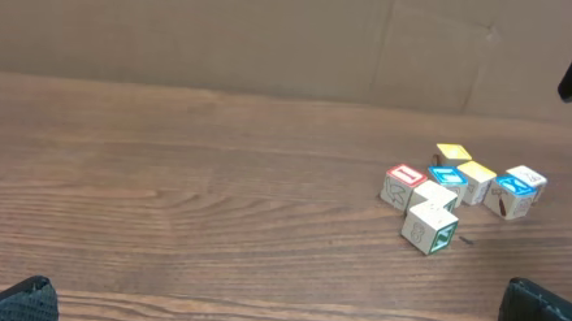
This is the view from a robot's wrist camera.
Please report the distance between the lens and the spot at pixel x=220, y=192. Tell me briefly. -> The range from the camera to the spot at pixel x=220, y=192 is 0.404 metres.
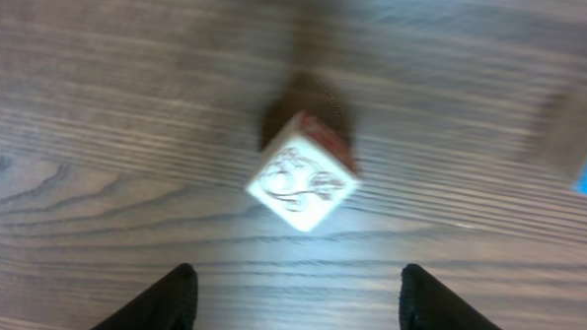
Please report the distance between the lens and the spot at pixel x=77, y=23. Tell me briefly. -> The range from the camera to the spot at pixel x=77, y=23 is 0.129 metres.
